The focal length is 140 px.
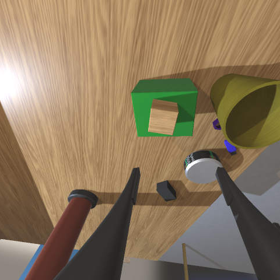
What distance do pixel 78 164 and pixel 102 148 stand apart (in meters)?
0.10

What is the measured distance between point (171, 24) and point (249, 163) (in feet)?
1.09

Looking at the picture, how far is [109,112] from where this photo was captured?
0.925 ft

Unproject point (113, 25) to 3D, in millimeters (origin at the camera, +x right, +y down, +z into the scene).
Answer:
(-36, -161, 200)

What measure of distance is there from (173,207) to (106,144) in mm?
317

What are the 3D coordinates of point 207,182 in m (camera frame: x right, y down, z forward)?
(0.164, 0.102, 0.308)

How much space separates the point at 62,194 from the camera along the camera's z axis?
49.4 centimetres

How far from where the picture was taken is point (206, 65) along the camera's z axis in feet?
0.67

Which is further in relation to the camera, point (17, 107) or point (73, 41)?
point (17, 107)

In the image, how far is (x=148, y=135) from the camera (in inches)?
8.23

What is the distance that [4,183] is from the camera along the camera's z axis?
0.50m

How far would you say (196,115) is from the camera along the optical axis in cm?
25.4

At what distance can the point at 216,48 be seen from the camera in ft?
0.62

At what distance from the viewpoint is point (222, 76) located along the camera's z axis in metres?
0.20

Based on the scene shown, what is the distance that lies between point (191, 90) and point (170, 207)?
42.3cm
